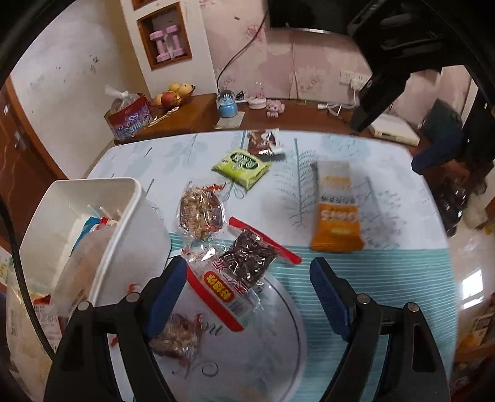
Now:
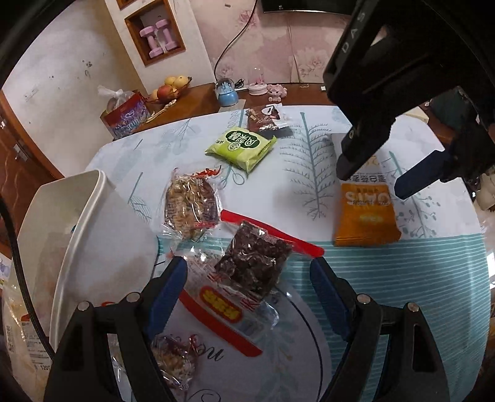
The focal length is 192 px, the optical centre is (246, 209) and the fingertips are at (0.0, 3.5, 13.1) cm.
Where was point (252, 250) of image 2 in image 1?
[248, 250]
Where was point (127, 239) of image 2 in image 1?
[151, 236]
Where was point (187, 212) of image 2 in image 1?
[200, 218]
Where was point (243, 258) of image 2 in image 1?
[241, 255]
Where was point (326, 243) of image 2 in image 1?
[304, 248]
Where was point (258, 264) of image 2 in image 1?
[252, 260]
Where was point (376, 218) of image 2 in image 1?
[345, 231]
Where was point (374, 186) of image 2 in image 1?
[346, 207]
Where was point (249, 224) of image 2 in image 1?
[250, 230]
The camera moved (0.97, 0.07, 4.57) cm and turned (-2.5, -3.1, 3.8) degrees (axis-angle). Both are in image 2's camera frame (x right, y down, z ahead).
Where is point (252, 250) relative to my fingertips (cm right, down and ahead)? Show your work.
Match in image 1: (248, 250)
Lens distortion: small
With the camera's turn undone = (248, 250) rotated by (2.5, 3.1, -3.8) degrees = (261, 241)
Disparity in x = 261 − 252 = 9 px, too small to triangulate
Depth ≈ 12.1 cm
Right of the camera = (x − centre x) × depth ÷ focal length = (252 − 246) × 12.1 ÷ 192 = 0.4 cm
Down from the camera = (y − centre y) × depth ÷ focal length = (250 − 209) × 12.1 ÷ 192 = 2.6 cm
Offset = (right, down, depth) − fingertips = (0.4, 2.6, 12.1) − (0.0, 3.5, 13.1) = (0.4, -0.9, -1.0) cm
Would the fingertips close on that exact spot? maybe
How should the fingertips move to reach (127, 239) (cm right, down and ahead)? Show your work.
Match in image 1: (151, 236)
Lens distortion: too large to triangulate
Depth ≈ 11.6 cm
Right of the camera ≈ -8.4 cm
Down from the camera ≈ 2.1 cm
Offset = (right, down, depth) − fingertips = (-8.4, 2.1, 11.6) − (0.0, 3.5, 13.1) = (-8.4, -1.4, -1.5) cm
Would the fingertips close on that exact spot? no
